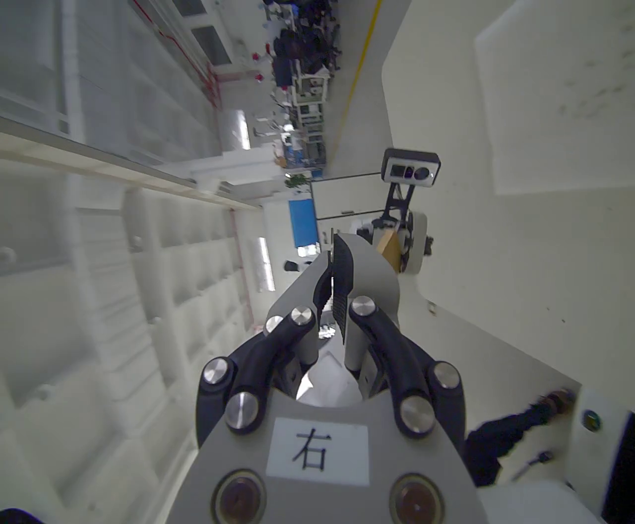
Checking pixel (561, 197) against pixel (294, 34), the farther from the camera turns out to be pixel (294, 34).
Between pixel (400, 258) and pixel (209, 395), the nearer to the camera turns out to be pixel (209, 395).
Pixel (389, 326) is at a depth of eight centimetres.
